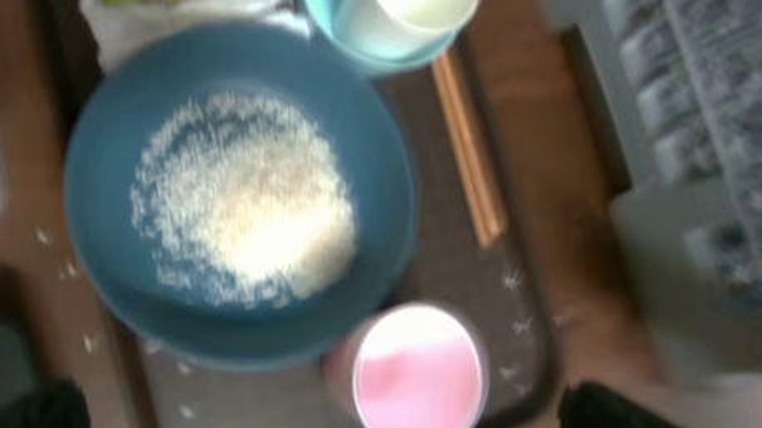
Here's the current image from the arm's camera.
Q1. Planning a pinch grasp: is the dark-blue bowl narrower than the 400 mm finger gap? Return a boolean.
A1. True

